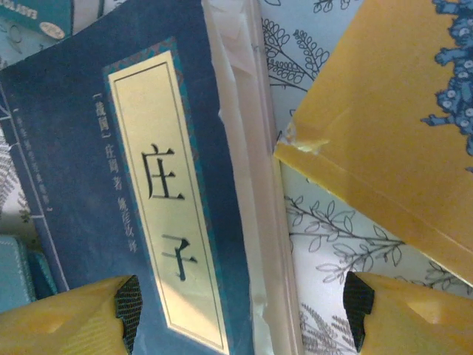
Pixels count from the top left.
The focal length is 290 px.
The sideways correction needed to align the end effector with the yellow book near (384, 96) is 4cm to the right.
